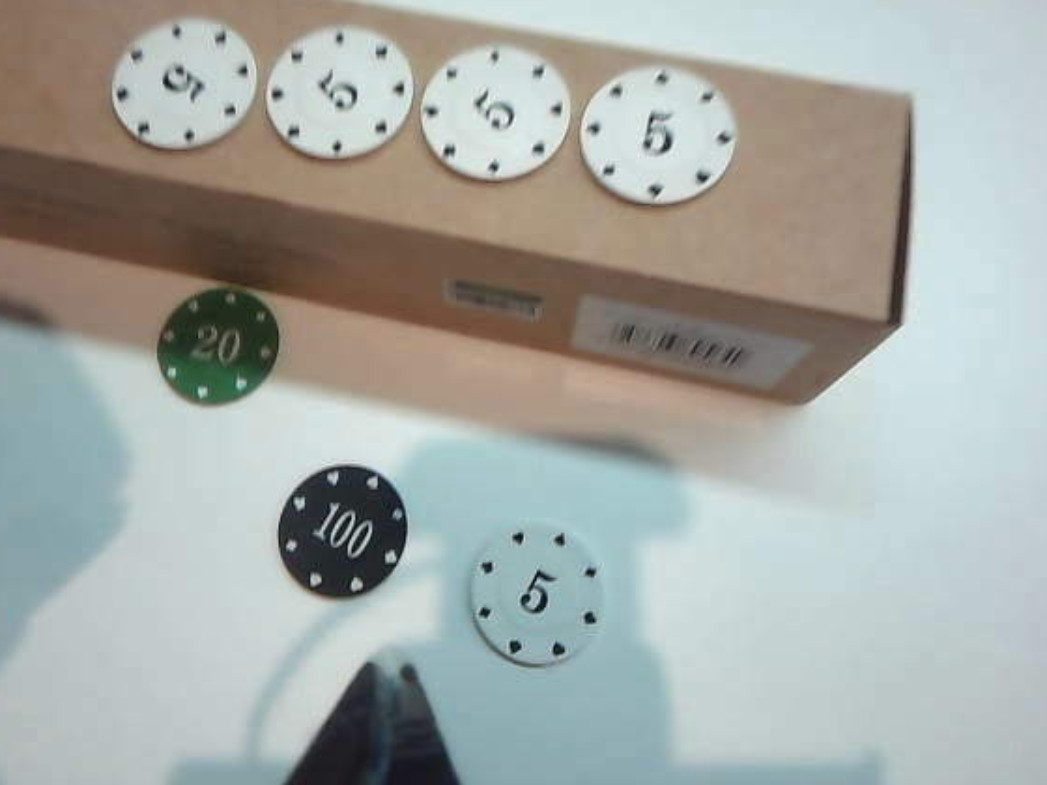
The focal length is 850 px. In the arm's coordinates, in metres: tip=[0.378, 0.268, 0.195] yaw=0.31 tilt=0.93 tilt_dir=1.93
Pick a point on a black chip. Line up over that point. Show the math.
Black chip: at (343, 528)
Going straight down, the gripper lands at: (473, 671)
Offset right in the picture ≈ -0.039 m
Offset up in the picture ≈ 0.039 m
Picture right, in the arm's axes = (cos(yaw), sin(yaw)) = (cos(0.31), sin(0.31)) = (0.952, 0.305)
Picture up, in the arm's axes = (-sin(yaw), cos(yaw)) = (-0.305, 0.952)
Move = offset right × picture right + offset up × picture up = -0.039 × (0.952, 0.305) + 0.039 × (-0.305, 0.952) = (-0.049, 0.025) m
Target = tip + move = (0.378, 0.268) + (-0.049, 0.025) = (0.329, 0.293) m
Distance to move = √((-0.049)² + 0.025²) = 0.055 m
Lined up already (within 0.02 m)? 0.055 ≥ 0.02, so no
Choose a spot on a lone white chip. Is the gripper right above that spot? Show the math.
Lone white chip: at (539, 593)
Going straight down, the gripper lands at: (473, 671)
Offset right in the picture ≈ 0.018 m
Offset up in the picture ≈ 0.021 m
Picture right, in the arm's axes = (cos(yaw), sin(yaw)) = (cos(0.31), sin(0.31)) = (0.952, 0.305)
Picture up, in the arm's axes = (-sin(yaw), cos(yaw)) = (-0.305, 0.952)
Move = offset right × picture right + offset up × picture up = 0.018 × (0.952, 0.305) + 0.021 × (-0.305, 0.952) = (0.011, 0.025) m
Target = tip + move = (0.378, 0.268) + (0.011, 0.025) = (0.389, 0.293) m
Distance to move = √(0.011² + 0.025²) = 0.027 m
Lined up (within 0.02 m)? 0.027 ≥ 0.02, so no
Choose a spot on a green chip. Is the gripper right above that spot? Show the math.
Green chip: at (217, 344)
Going straight down, the gripper lands at: (473, 671)
Offset right in the picture ≈ -0.084 m
Offset up in the picture ≈ 0.095 m
Picture right, in the arm's axes = (cos(yaw), sin(yaw)) = (cos(0.31), sin(0.31)) = (0.952, 0.305)
Picture up, in the arm's axes = (-sin(yaw), cos(yaw)) = (-0.305, 0.952)
Move = offset right × picture right + offset up × picture up = -0.084 × (0.952, 0.305) + 0.095 × (-0.305, 0.952) = (-0.109, 0.065) m
Target = tip + move = (0.378, 0.268) + (-0.109, 0.065) = (0.269, 0.333) m
Distance to move = √((-0.109)² + 0.065²) = 0.127 m
Lined up (within 0.02 m)? 0.127 ≥ 0.02, so no
